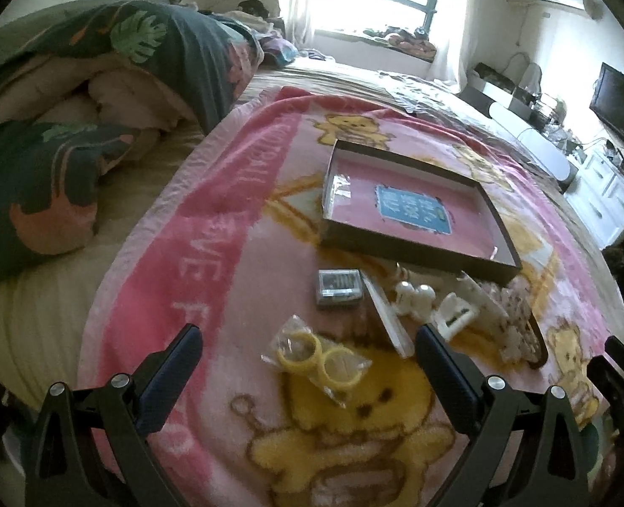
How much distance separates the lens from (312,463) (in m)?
0.153

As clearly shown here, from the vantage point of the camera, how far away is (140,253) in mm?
256

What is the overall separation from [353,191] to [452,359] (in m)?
0.334

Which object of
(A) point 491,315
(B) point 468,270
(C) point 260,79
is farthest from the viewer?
(C) point 260,79

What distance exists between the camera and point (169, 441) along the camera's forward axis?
0.455ft

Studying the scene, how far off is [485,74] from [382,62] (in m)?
1.206

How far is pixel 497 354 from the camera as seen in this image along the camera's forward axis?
22.6cm

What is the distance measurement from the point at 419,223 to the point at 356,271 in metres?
0.166

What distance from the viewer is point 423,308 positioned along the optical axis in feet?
0.777

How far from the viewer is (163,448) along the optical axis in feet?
0.437

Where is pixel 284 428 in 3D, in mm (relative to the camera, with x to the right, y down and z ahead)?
(-21, 137, 170)

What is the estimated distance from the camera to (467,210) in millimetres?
415

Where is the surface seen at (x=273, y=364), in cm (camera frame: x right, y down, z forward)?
(-3.3, 9.4, 20.5)

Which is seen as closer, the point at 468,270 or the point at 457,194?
the point at 468,270

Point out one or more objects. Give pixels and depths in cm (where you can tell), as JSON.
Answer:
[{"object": "shallow dark box", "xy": [417, 249], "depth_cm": 28.4}, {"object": "folded leaf-print quilt", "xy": [97, 93]}, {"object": "pink bear blanket", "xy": [231, 258], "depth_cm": 27.6}, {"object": "small grey case", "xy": [339, 288], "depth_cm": 24.1}, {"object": "TV", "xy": [619, 102]}]

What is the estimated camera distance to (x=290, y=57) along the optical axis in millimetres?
1124

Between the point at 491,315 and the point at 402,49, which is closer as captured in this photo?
the point at 491,315

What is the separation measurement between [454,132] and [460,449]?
32.75 inches
